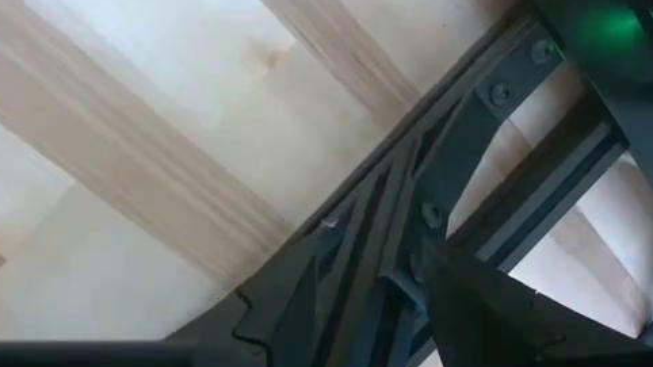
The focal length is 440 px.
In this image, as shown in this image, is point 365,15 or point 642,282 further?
point 642,282

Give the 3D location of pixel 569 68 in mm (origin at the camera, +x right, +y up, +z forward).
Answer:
(105, 50, 187)

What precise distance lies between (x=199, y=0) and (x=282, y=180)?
0.071 m

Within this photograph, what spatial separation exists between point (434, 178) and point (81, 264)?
0.132 m

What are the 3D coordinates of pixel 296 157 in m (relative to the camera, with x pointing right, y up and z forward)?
(-0.012, 0.010, 0.173)

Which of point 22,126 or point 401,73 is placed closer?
point 22,126

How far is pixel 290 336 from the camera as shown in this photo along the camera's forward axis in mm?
72

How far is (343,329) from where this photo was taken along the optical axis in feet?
0.360

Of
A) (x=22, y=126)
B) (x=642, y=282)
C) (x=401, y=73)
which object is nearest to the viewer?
(x=22, y=126)

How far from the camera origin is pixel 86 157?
155 millimetres

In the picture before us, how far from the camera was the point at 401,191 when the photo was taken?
0.140m

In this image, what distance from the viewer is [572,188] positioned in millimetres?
183

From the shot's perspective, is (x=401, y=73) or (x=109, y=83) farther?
(x=401, y=73)

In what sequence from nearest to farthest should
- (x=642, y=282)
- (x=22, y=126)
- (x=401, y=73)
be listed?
(x=22, y=126), (x=401, y=73), (x=642, y=282)

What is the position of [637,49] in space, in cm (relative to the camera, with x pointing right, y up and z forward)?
(11.7, 5.0, 16.2)

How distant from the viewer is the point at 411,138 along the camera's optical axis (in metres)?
0.161

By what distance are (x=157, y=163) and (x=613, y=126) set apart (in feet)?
0.591

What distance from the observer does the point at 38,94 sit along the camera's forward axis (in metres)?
0.146

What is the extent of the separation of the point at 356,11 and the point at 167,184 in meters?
0.096

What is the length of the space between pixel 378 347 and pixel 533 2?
0.420 ft

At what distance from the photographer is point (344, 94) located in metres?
0.170

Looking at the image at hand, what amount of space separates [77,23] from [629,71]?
7.80 inches

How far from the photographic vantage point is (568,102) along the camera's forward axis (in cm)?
19.2
